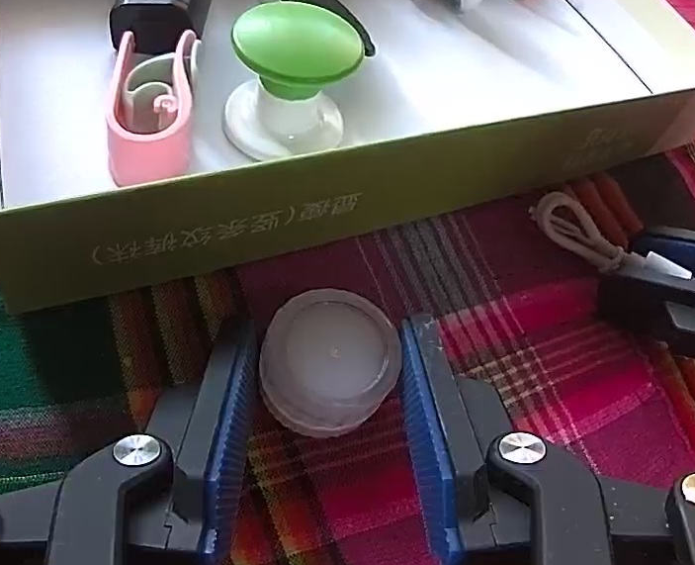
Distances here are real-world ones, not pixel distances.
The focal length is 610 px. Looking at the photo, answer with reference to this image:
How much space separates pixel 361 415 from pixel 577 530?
2.31 inches

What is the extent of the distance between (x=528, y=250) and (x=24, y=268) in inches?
5.00

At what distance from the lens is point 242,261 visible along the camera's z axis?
138 millimetres

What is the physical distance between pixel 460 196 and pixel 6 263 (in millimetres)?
110

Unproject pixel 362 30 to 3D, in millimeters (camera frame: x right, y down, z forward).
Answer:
(5, -78, 179)

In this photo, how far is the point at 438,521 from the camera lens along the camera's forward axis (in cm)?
8.0

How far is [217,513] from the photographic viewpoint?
0.077 meters

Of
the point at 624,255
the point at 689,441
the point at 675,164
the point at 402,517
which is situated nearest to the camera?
the point at 402,517

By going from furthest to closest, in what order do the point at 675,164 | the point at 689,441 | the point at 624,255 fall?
the point at 675,164 > the point at 624,255 > the point at 689,441

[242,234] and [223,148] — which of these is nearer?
[242,234]

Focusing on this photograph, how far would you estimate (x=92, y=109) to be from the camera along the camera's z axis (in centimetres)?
15.2

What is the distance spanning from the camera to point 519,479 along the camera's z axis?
0.078 metres

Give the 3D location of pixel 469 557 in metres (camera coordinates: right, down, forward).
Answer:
(0.015, 0.036, 0.072)

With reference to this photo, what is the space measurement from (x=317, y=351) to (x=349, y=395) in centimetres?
1.1

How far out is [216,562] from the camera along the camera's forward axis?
0.239 feet

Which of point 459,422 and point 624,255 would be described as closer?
point 459,422

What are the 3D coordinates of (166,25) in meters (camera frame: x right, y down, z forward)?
(-0.052, -0.072, 0.156)

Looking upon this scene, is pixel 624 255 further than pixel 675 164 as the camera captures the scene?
No

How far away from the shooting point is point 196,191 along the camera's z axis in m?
0.108

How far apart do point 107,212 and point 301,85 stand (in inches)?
2.29

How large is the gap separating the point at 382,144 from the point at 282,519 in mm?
78

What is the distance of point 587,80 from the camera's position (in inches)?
8.36

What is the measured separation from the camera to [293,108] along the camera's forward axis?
15.2 cm
